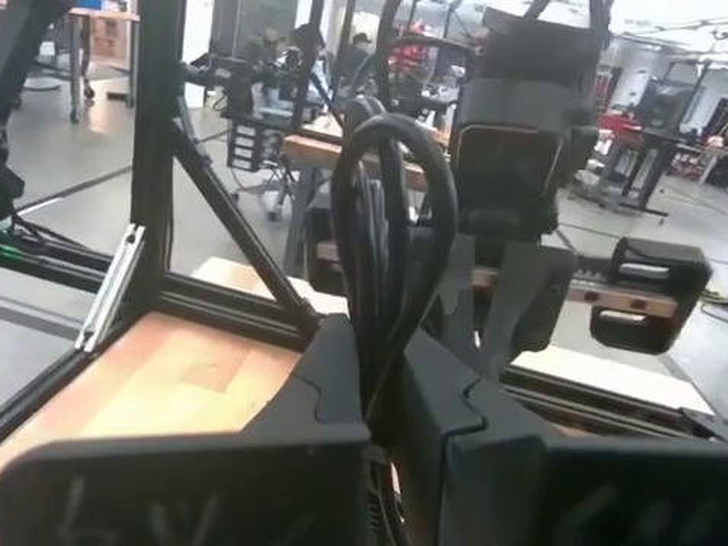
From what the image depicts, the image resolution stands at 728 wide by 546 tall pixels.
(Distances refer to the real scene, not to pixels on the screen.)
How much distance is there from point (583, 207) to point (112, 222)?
4.109 metres

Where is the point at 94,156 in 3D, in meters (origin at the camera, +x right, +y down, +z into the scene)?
(-1.988, -0.857, 3.481)

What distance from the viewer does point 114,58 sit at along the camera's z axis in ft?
15.216

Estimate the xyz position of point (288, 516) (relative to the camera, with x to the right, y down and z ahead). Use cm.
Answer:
(-0.6, 1.8, 3.6)

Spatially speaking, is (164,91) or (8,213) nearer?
(164,91)

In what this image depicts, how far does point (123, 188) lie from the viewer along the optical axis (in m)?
3.113

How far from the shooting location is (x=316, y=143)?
1743mm

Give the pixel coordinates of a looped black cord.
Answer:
(393, 228)

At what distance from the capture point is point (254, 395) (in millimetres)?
498

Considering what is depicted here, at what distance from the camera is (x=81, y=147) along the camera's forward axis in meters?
3.591

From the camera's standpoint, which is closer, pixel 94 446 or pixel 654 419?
pixel 94 446

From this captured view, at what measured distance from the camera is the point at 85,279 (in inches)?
22.82

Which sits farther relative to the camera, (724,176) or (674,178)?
(674,178)

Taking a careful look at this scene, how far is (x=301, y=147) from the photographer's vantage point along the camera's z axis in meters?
1.718

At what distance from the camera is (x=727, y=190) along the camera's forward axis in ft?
16.020

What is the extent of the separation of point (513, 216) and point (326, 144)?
5.191ft

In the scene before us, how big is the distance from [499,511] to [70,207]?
313.3cm

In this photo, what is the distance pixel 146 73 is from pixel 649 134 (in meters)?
5.439
